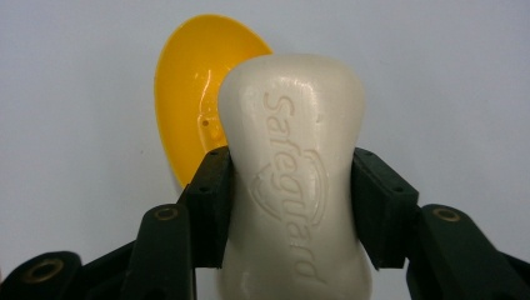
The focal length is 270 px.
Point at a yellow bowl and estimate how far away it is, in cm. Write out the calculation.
Location: (213, 43)
Edges: (166, 153), (232, 20)
Apparent size = sqrt((232 - 166)^2 + (153 - 20)^2) = 148 px
Real size: about 8.5 cm
Distance = focal length * real size / apparent size = 270 * 8.5 / 148 = 15.5 cm
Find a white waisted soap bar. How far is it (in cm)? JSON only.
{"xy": [291, 96], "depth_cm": 8.3}
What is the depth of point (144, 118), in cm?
19.8
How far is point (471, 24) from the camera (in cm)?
24.3
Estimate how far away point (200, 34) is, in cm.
15.7
